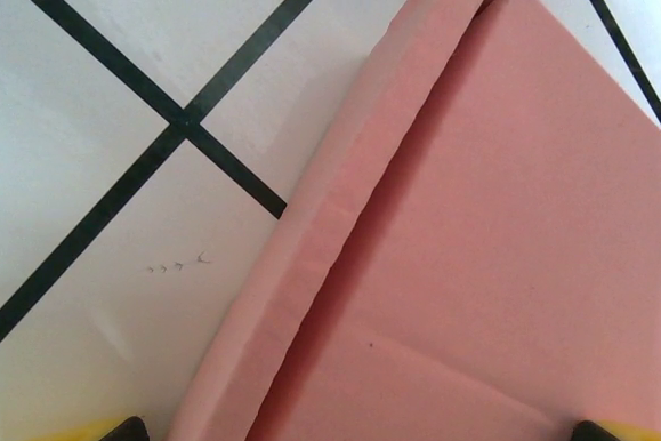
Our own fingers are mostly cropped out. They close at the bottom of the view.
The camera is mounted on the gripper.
<question>gripper-frame offset to the pink paper box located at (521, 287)? A rough figure will do.</question>
<answer>0.03 m right / 0.03 m up / 0.00 m forward.</answer>
